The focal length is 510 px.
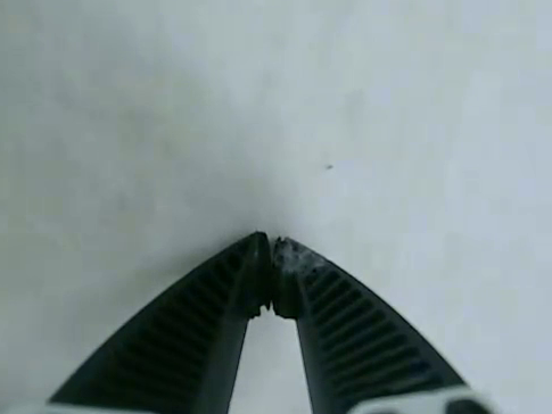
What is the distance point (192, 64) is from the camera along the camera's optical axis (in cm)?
12.8

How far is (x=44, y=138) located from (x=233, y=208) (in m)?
0.048

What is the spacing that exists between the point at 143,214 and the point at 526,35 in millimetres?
116

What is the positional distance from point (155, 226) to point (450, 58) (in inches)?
3.63

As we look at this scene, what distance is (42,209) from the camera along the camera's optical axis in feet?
0.433

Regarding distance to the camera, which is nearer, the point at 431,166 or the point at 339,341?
the point at 339,341

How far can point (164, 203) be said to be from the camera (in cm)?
13.6

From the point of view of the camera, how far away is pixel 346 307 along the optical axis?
102 mm

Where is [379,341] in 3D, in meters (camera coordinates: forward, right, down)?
(0.095, 0.019, 0.025)

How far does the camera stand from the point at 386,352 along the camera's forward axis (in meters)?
0.093

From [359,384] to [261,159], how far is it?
0.068 meters

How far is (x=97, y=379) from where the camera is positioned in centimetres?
9.0

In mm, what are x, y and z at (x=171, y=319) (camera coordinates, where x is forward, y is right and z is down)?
(103, -20, 22)

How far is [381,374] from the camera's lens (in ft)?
0.292

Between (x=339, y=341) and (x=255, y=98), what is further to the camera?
(x=255, y=98)

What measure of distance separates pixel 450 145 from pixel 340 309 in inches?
2.73

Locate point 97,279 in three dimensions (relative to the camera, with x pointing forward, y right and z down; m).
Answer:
(0.139, -0.047, 0.019)

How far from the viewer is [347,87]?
13.6 centimetres

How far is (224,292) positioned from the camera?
11.0 cm

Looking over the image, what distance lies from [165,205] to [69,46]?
0.044 m
